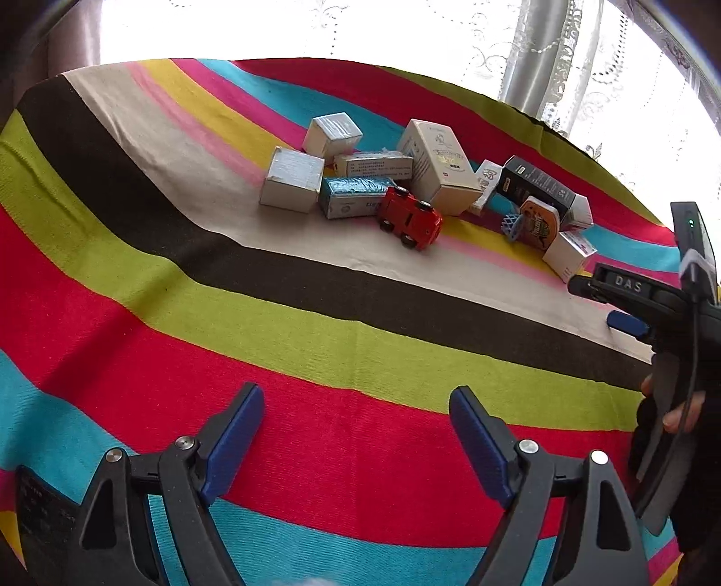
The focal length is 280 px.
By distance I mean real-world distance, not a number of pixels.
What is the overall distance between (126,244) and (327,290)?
5.56 inches

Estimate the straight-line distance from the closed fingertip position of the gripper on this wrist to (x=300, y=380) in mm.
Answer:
26

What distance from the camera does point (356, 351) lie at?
0.144 metres

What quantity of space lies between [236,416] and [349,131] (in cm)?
24.8

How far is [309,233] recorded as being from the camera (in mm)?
209

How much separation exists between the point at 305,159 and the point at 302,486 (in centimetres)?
22.4

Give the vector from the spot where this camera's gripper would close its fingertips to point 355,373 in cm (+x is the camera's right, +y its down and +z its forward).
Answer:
(0.1, -0.4, 0.6)

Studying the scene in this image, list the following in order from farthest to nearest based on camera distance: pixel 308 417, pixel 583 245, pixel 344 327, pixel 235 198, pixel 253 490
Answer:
pixel 583 245 → pixel 235 198 → pixel 344 327 → pixel 308 417 → pixel 253 490

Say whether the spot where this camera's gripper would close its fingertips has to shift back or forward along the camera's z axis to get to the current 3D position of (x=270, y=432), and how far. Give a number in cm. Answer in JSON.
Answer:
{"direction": "back", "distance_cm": 2.1}

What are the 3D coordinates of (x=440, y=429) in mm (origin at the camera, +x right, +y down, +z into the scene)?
(41, 58, 121)

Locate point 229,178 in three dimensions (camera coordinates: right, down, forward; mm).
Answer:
(-104, -109, 193)

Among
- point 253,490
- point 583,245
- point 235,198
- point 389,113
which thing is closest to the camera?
point 253,490

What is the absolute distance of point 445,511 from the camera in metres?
0.094

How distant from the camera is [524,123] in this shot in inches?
10.36

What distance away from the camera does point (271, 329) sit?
14.6cm

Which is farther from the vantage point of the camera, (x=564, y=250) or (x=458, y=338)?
(x=564, y=250)

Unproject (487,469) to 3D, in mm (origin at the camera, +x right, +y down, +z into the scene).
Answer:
(43, 51, 72)

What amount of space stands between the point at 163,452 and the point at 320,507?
0.065 metres

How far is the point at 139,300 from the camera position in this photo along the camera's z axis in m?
0.125

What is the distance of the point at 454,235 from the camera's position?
24.4cm

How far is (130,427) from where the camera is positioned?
9.3 cm

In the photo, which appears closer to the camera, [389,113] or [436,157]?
[436,157]

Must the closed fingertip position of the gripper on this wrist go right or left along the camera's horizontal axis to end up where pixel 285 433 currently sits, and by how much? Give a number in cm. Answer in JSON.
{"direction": "left", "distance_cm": 3.0}

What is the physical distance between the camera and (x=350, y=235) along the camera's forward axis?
21.6 cm

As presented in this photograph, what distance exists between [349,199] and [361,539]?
0.735ft

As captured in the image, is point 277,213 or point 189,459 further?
point 277,213

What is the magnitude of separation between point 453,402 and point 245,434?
8.6 cm
